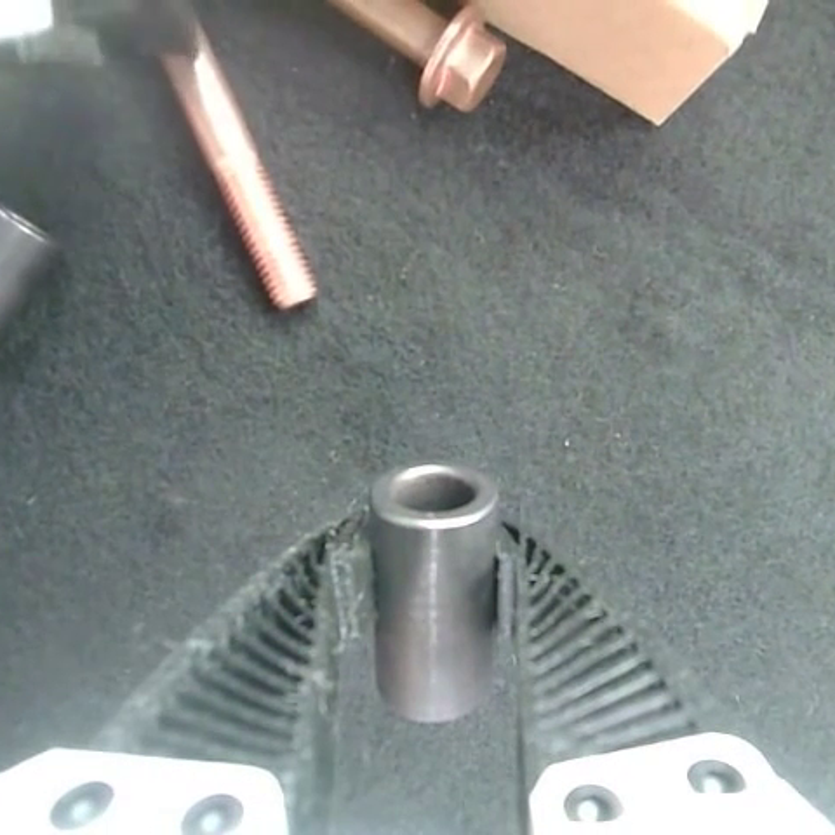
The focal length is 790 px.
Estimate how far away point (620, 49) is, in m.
0.151
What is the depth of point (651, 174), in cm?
17.7
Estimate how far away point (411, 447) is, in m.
0.172
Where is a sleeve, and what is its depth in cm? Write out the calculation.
Location: (432, 611)
Endpoints: (434, 465), (434, 722)
Apparent span = 722 - 465 = 257 px
True span: about 3.9 cm
Distance = focal length * true span / apparent span = 790 * 3.9 / 257 = 12.0 cm
